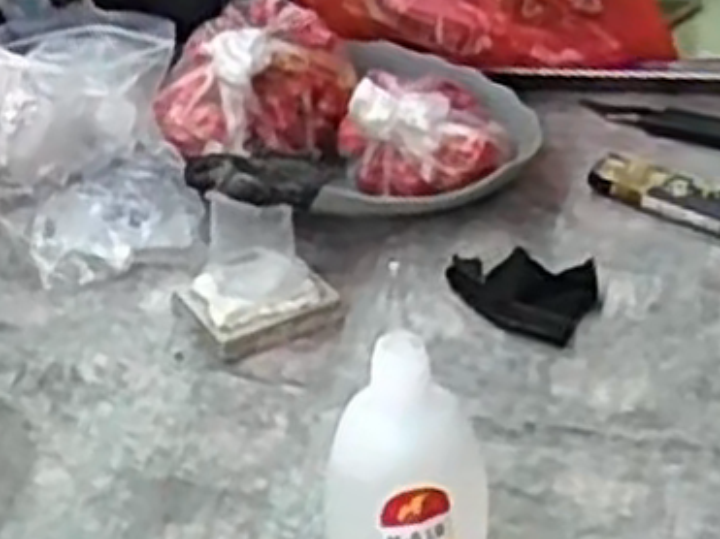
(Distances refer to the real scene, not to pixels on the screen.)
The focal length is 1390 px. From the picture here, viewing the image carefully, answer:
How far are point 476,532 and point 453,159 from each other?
194mm

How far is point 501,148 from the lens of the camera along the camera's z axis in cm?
55.9

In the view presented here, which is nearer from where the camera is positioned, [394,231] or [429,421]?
[429,421]

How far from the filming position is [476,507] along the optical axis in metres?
0.394

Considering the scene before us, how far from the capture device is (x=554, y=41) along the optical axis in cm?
61.4

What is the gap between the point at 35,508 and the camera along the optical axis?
1.410 feet

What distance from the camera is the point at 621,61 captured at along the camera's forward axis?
2.029 ft

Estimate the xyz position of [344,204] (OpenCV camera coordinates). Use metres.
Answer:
(-0.006, -0.025, 0.543)

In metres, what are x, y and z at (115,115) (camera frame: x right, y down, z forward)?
(-0.098, -0.062, 0.551)

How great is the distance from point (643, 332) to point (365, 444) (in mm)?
158

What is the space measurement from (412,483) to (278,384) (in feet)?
0.350

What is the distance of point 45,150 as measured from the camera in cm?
54.3

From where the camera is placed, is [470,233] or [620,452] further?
[470,233]

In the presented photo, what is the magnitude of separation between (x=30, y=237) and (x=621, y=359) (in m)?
0.226

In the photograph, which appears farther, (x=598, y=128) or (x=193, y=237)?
(x=598, y=128)

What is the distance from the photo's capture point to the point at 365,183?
1.868 feet

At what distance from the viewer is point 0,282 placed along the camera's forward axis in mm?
527

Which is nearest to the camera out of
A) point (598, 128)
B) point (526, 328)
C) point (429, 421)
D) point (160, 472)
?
point (429, 421)

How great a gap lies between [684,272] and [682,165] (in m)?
0.071

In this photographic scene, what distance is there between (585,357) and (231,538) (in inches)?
5.66

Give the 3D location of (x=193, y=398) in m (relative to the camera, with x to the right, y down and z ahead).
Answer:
(-0.056, 0.044, 0.471)

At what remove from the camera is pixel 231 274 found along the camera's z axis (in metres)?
0.510

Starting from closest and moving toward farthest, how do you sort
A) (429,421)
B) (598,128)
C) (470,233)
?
(429,421) < (470,233) < (598,128)
